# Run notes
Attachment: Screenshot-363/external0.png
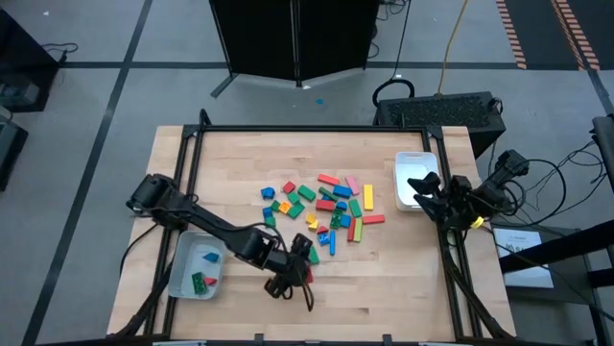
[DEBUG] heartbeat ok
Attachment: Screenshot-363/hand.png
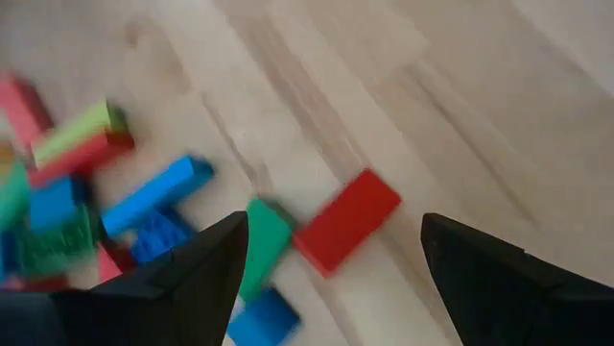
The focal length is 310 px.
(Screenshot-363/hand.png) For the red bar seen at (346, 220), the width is 0.027 metres.
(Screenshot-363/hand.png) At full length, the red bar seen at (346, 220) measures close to 0.059 metres.
